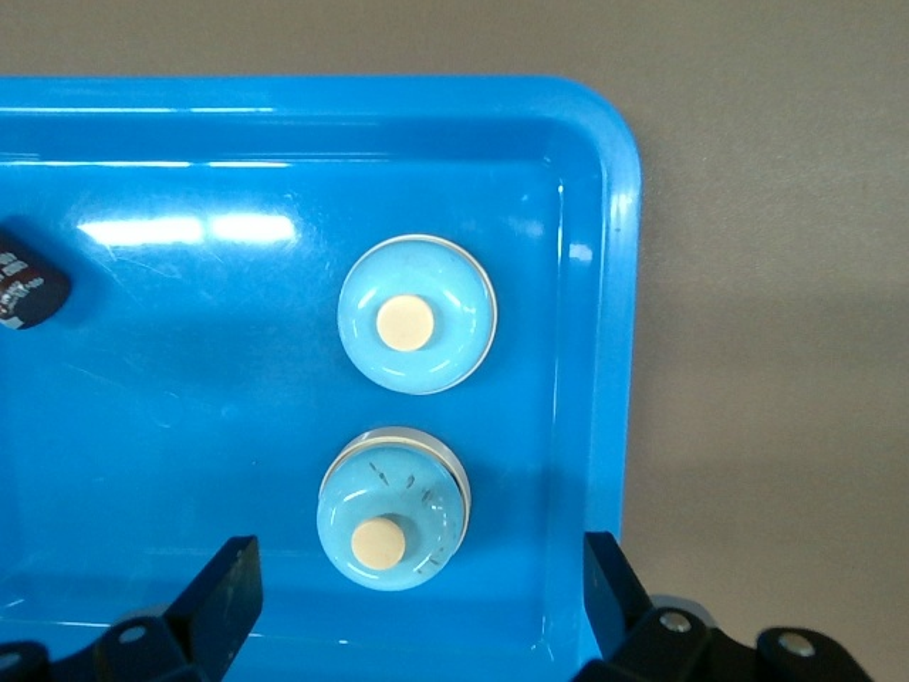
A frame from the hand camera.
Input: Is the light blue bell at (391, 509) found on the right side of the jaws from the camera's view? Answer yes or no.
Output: no
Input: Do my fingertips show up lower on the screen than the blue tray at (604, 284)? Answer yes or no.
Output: yes
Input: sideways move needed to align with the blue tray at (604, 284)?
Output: 2.5 in right
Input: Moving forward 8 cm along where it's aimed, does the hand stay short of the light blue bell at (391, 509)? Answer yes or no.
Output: no
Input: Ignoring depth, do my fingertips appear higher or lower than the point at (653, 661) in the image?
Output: higher
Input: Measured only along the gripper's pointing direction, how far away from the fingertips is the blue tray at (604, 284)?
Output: 1.6 in
